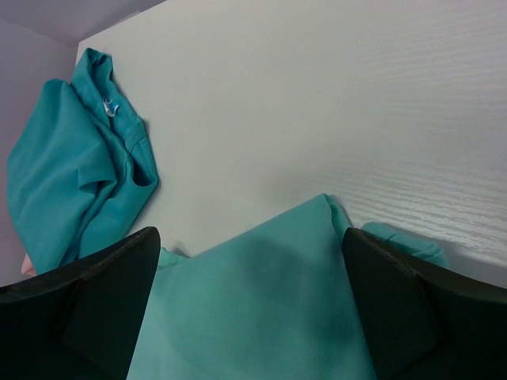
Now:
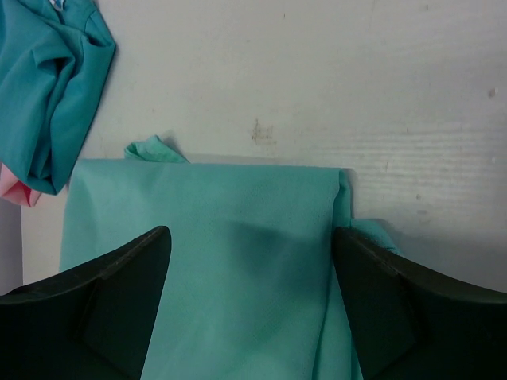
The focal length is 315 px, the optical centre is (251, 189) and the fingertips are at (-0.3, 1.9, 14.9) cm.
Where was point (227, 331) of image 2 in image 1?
out of view
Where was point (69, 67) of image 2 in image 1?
[110, 187]
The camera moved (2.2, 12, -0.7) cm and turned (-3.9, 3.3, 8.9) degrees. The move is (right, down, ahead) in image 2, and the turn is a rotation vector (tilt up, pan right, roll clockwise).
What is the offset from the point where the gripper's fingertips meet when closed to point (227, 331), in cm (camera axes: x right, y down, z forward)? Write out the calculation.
Match in image 1: out of view, so can't triangulate
Depth by eye ~ 17.1 cm
Right of the camera = (x - centre x) * depth / focal length = (227 - 251) * 17.1 / 315 = -1.3 cm
Down from the camera = (y - centre y) * depth / focal length = (331 - 189) * 17.1 / 315 = 7.7 cm
From the fingertips = (right, down, depth) - fingertips = (-1.3, 7.7, 17.1) - (-0.3, 1.9, 14.9) = (-1.0, 5.8, 2.2) cm
Between the fingers? no
